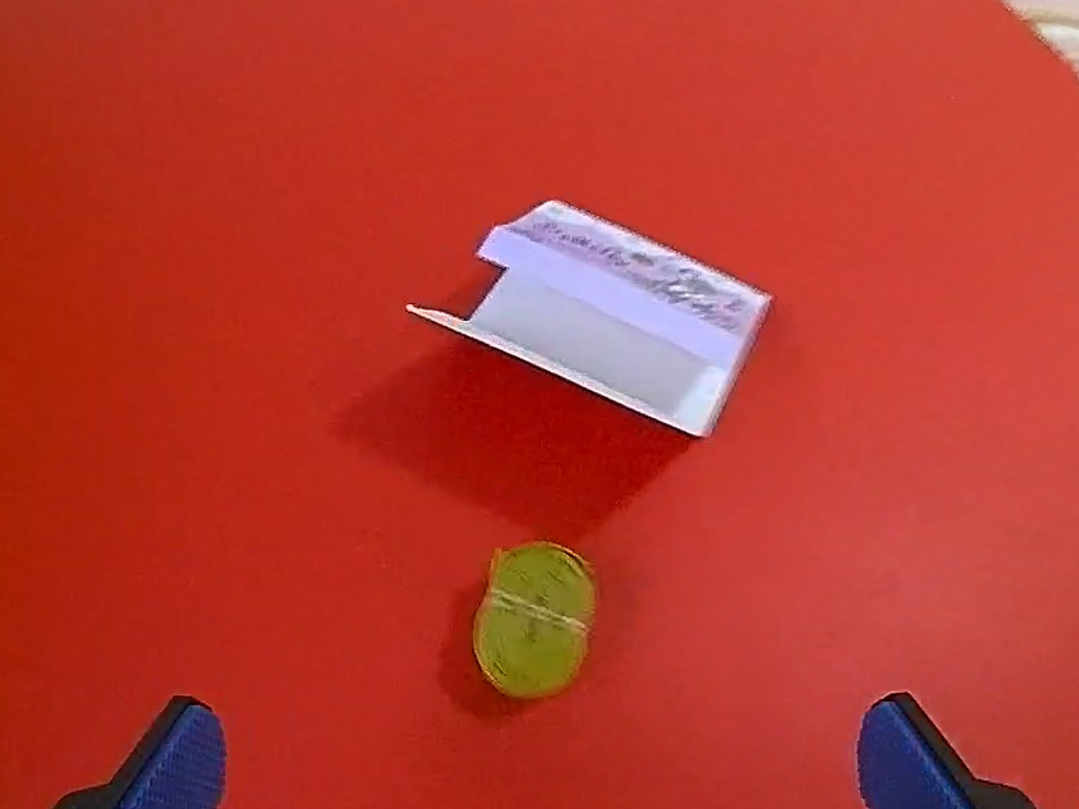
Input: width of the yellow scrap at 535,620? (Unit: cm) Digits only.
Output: 2.2
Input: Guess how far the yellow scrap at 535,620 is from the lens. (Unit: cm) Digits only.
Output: 14.7
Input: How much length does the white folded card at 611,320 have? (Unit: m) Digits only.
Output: 0.065
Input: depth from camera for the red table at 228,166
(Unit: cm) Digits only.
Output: 21.1
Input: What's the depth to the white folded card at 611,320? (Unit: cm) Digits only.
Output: 18.7
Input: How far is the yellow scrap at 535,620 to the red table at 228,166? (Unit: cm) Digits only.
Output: 16.7
